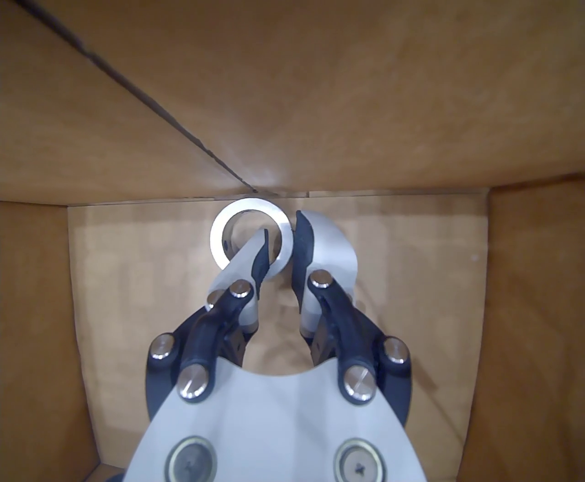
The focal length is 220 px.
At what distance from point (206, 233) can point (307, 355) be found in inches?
3.95

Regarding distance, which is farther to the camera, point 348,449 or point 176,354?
point 176,354

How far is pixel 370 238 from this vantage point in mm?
130

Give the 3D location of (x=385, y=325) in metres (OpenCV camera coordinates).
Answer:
(0.063, 0.060, 0.133)

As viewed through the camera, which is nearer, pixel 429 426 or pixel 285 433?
pixel 285 433

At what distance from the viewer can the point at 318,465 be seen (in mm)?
43

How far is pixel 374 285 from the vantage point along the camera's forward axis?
0.13 m

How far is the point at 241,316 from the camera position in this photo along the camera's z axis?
3.12 inches

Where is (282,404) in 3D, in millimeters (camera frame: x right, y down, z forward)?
(-1, 45, 54)

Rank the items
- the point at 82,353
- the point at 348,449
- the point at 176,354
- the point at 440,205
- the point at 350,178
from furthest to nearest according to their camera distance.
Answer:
the point at 82,353 → the point at 440,205 → the point at 350,178 → the point at 176,354 → the point at 348,449

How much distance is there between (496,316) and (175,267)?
202 millimetres

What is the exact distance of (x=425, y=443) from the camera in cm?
13.5

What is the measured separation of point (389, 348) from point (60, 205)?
215mm

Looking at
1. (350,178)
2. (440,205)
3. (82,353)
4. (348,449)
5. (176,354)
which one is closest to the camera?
(348,449)

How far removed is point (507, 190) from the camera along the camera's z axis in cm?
11.4

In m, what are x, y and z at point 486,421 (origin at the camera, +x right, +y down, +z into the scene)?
(0.128, 0.122, 0.119)

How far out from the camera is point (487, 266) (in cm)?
12.7

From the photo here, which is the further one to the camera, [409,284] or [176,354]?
[409,284]

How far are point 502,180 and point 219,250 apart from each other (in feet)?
0.52

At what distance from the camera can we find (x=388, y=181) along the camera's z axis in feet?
0.36

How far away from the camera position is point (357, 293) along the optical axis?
133mm

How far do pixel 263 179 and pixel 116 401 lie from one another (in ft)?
0.64

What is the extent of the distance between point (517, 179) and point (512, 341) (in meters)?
0.09
